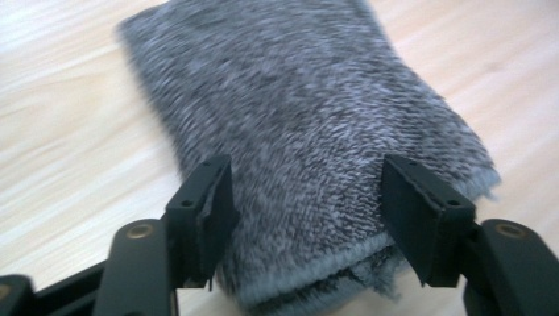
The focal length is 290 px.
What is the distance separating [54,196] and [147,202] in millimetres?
41

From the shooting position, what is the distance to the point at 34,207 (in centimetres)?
12.2

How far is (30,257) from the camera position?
11.6 centimetres

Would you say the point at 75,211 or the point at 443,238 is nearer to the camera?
the point at 443,238

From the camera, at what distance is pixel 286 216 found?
9.5 centimetres

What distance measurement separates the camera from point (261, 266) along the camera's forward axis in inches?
3.51

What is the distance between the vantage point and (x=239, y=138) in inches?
4.18

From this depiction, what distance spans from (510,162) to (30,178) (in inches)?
8.48

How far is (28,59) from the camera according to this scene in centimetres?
14.4

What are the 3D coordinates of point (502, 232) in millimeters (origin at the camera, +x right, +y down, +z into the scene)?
(50, 16, 63)

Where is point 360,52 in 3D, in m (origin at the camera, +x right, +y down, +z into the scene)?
(0.035, -0.046, 0.124)

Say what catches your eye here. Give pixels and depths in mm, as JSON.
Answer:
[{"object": "cloth", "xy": [310, 99], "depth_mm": 112}]

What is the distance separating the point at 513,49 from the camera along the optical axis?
5.80 inches

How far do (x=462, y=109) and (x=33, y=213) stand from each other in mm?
199

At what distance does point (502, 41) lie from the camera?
14.9 cm

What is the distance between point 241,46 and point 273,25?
20mm

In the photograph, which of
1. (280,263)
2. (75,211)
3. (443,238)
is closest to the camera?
(443,238)

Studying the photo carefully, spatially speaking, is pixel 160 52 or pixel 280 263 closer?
pixel 280 263
